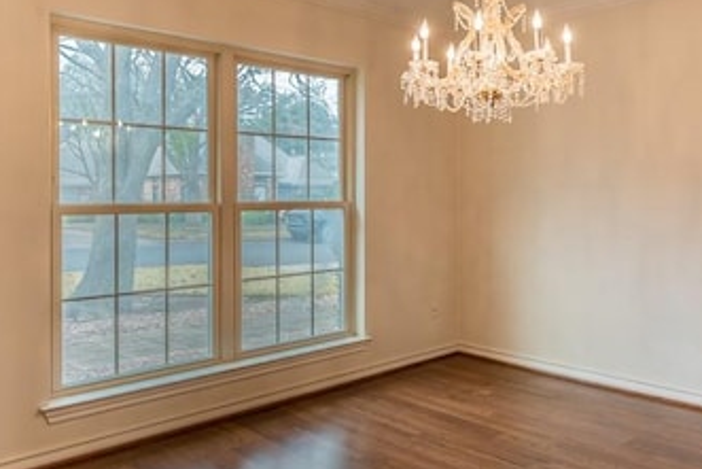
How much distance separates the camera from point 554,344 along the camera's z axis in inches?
182

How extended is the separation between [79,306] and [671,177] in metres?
3.50

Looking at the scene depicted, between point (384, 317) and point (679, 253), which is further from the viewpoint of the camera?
point (384, 317)

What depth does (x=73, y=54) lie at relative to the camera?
140 inches

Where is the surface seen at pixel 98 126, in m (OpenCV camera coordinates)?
(-1.30, -0.59, 3.64)

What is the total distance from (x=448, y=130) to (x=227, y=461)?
2960 millimetres

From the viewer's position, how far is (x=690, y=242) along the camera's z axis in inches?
148

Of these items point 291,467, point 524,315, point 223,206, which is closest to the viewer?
point 291,467

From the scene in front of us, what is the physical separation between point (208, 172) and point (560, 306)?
2.59m

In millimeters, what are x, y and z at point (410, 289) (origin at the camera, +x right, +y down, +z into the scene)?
(479, 415, 4975)

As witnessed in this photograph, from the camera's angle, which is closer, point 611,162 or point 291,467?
point 291,467

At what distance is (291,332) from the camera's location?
449 cm

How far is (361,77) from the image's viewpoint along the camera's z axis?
4.57 m

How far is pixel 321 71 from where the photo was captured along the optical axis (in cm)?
448

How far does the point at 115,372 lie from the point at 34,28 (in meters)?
1.82

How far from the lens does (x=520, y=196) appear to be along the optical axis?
4.77 metres

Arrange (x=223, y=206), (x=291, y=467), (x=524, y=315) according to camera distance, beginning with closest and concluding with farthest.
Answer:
(x=291, y=467), (x=223, y=206), (x=524, y=315)

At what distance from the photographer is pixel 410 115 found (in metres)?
4.85

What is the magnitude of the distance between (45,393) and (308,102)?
2249mm

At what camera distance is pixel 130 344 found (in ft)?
12.6

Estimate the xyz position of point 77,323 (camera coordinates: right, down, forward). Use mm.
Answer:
(-1376, 444, 3670)

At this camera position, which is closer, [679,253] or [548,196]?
[679,253]

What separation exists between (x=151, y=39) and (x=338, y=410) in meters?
2.43
